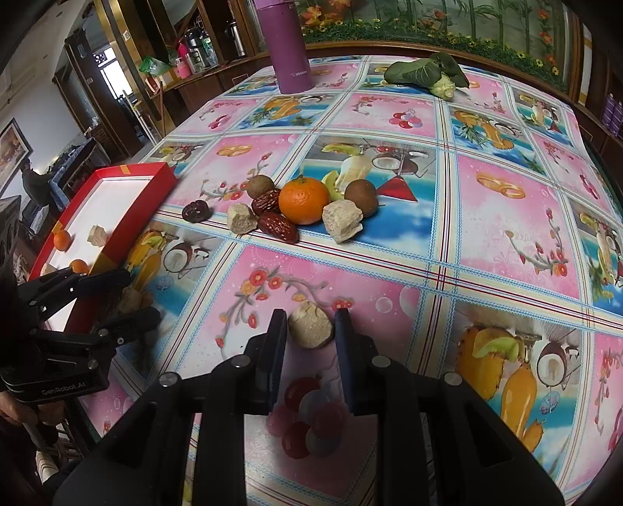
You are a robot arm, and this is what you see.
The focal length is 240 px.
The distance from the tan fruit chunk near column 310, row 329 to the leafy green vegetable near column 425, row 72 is 38.9 centimetres.
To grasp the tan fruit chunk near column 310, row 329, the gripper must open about 2.5 centimetres.
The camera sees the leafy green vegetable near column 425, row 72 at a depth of 25.3 centimetres.
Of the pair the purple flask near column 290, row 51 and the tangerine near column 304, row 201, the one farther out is the purple flask.
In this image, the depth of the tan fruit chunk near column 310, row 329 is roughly 11.8 centimetres.
